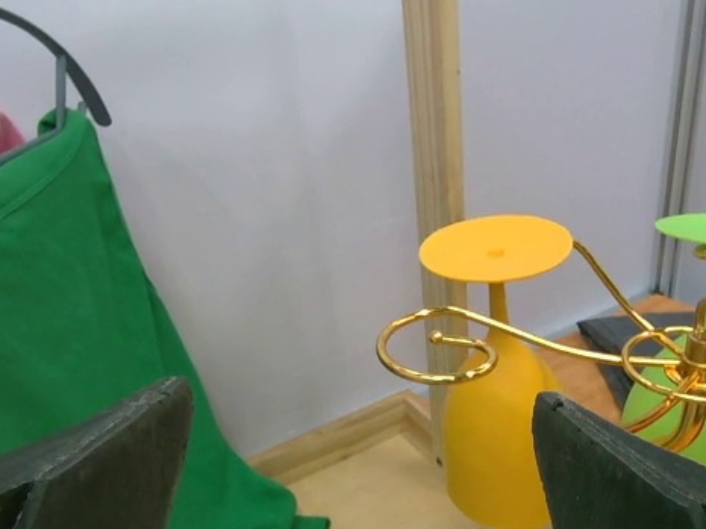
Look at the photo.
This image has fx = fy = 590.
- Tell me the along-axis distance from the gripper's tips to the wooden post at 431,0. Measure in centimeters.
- 34.8cm forward.
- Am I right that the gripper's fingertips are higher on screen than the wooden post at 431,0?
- No.
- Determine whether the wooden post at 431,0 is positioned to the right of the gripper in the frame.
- yes
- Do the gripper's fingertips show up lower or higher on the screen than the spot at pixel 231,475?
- Higher.
